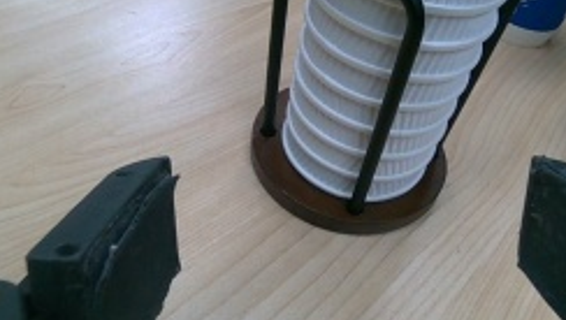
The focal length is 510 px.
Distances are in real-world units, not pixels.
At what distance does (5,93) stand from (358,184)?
7.92 inches

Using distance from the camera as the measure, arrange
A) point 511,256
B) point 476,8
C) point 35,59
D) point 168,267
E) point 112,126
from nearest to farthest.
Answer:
point 168,267 < point 476,8 < point 511,256 < point 112,126 < point 35,59

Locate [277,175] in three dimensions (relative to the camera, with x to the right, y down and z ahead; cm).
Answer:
(-0.3, 0.8, 25.3)

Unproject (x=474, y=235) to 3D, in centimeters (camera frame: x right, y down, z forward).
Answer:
(9.9, 3.9, 25.6)

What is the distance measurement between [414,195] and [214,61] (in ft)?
0.511

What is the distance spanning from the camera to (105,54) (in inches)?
12.48

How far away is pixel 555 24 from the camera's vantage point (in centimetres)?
38.1

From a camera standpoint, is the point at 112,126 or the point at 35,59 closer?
the point at 112,126

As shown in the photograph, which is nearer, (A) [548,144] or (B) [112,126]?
(B) [112,126]

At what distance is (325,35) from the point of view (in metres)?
0.199

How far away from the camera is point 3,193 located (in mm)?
237

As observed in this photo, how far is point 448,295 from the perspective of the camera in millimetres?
229

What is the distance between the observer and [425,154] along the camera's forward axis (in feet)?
0.791

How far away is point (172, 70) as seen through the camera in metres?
0.315

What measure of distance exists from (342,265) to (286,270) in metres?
0.027

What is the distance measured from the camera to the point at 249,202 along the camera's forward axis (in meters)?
0.252

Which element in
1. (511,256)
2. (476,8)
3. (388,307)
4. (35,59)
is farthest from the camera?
(35,59)

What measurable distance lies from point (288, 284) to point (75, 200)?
0.354 ft

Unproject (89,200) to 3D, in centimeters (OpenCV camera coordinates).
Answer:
(-3.0, 0.6, 8.0)

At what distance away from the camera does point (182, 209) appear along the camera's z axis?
0.244 meters

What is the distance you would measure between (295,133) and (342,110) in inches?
1.55

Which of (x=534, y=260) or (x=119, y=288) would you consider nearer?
(x=119, y=288)

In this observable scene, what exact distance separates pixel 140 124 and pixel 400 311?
0.167 metres
